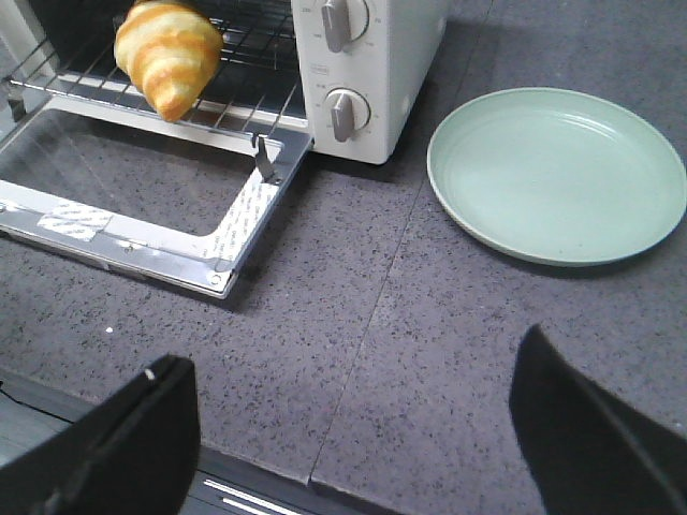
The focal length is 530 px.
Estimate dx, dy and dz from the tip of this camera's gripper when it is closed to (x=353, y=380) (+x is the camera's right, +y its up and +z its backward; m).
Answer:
(0.006, -0.057, -0.232)

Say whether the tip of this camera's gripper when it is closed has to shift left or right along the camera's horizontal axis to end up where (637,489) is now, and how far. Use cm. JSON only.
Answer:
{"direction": "right", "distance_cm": 3.5}

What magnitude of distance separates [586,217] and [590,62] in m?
0.220

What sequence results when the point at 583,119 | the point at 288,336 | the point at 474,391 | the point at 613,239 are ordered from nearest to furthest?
1. the point at 474,391
2. the point at 288,336
3. the point at 613,239
4. the point at 583,119

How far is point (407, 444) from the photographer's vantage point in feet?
1.056

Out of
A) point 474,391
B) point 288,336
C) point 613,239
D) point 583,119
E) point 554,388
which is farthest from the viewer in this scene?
point 583,119

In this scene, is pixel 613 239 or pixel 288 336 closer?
pixel 288 336

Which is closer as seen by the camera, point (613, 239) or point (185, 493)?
point (185, 493)

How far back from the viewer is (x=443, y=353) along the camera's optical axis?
1.171ft

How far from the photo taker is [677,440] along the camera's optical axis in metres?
0.076

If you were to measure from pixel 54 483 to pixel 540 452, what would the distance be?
81mm

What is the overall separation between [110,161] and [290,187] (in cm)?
17.3

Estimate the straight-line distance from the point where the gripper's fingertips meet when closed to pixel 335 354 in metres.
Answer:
0.248

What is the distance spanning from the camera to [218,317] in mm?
384

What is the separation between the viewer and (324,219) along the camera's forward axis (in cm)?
43.6

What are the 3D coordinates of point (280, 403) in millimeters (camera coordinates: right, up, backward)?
(-38, -102, -341)

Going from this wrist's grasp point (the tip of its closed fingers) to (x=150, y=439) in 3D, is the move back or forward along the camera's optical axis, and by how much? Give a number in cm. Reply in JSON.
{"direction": "back", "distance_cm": 2.4}

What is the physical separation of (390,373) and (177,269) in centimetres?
16.2

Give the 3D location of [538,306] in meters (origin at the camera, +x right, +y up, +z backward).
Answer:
(0.140, -0.043, -0.375)

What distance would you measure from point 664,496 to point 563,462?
0.029m

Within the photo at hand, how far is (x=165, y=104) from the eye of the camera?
0.392 meters

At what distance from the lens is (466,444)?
1.050ft

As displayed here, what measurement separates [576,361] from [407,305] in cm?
11.6

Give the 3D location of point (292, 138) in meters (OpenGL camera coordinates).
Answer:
(-0.039, 0.088, -0.436)

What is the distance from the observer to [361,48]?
13.83 inches

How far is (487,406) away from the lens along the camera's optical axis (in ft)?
1.095

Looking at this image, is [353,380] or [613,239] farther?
[613,239]
